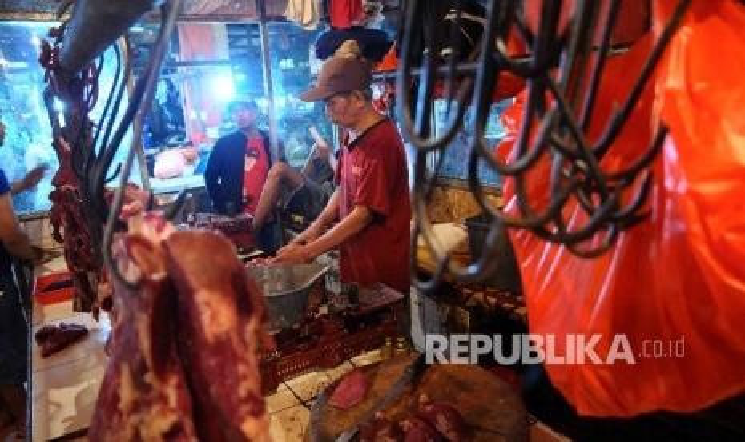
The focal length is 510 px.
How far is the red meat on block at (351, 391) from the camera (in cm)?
226.4
